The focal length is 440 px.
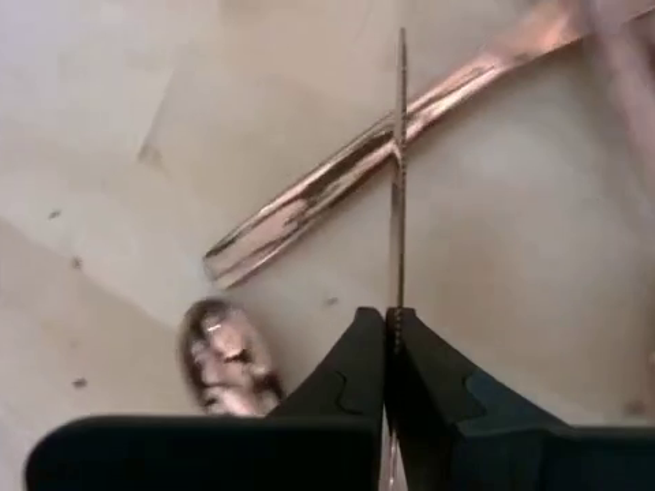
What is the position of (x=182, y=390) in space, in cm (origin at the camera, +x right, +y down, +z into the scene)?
(-5.2, 5.2, 15.8)

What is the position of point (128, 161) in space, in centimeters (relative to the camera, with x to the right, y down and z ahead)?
(-7.3, -3.1, 16.4)

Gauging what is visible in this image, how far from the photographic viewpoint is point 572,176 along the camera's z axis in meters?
0.12

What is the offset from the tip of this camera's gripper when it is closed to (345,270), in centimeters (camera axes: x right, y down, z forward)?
(-0.8, -1.1, 3.3)

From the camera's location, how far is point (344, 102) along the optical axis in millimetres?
142

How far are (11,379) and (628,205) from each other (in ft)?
0.75

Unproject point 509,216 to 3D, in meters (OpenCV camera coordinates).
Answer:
(0.054, -0.009, 0.128)

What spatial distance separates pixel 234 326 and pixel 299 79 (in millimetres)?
85

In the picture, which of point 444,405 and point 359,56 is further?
point 359,56

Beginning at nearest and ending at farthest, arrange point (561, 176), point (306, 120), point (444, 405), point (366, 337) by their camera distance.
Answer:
1. point (444, 405)
2. point (366, 337)
3. point (561, 176)
4. point (306, 120)

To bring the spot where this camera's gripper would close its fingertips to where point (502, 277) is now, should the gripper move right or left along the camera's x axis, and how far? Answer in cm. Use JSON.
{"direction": "right", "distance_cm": 3.8}

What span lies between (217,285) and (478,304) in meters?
0.09

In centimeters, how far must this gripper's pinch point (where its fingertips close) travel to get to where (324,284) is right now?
3.9

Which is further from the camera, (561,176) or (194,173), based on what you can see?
(194,173)

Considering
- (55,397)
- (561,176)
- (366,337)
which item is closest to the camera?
(366,337)

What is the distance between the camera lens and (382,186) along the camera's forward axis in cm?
13.8

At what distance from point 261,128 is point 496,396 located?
0.12 metres

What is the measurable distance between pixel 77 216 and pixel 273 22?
10.3 centimetres

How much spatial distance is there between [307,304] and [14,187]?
13.1cm

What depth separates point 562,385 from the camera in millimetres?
124

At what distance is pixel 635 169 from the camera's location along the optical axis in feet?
0.39

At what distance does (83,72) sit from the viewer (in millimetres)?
170

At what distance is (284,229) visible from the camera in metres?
0.15

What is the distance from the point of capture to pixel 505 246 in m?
0.13

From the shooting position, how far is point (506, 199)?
0.13m

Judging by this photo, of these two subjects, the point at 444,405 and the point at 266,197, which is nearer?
the point at 444,405

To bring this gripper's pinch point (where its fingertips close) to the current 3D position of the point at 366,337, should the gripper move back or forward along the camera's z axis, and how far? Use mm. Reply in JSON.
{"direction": "back", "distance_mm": 23}
